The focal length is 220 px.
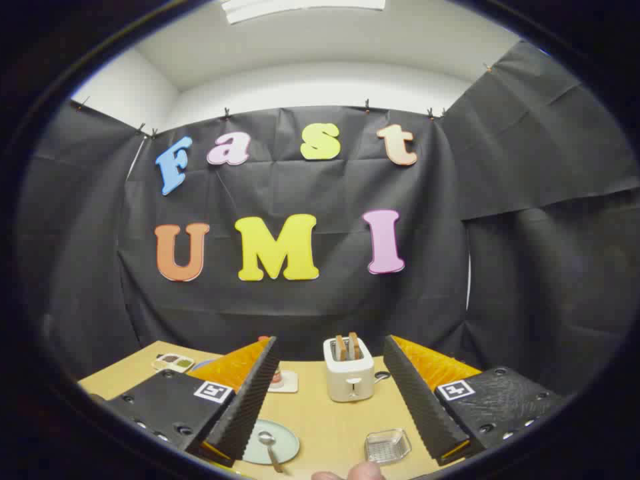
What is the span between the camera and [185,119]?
98.0 cm

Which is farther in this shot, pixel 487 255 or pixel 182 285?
pixel 182 285

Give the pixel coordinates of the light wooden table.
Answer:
(327, 417)

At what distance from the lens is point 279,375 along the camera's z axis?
20.13 inches

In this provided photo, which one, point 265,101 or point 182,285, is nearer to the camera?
point 182,285

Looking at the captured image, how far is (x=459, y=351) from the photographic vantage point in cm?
71.7

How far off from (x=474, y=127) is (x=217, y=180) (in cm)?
125.8

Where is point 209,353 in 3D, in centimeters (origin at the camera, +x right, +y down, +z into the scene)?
(-52.6, 59.5, 76.4)

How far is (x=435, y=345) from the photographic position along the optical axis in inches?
29.85

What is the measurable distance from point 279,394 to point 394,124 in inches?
56.28

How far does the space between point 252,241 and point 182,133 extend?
36.83 inches

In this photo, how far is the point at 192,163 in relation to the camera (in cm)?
90.8

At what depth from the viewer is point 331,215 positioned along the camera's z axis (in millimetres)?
892

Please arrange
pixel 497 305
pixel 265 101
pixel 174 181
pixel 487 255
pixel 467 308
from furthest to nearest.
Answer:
pixel 265 101, pixel 174 181, pixel 467 308, pixel 487 255, pixel 497 305

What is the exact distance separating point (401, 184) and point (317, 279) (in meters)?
0.604

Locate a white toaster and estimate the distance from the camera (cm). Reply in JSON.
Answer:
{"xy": [349, 376], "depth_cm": 40.2}

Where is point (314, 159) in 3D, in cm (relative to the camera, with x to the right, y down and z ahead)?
(-3.0, -42.2, 92.4)

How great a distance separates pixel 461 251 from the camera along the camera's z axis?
79.5 cm

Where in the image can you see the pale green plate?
[287, 443]

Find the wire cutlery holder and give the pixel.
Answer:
(388,445)

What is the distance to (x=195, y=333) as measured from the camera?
2.553 ft
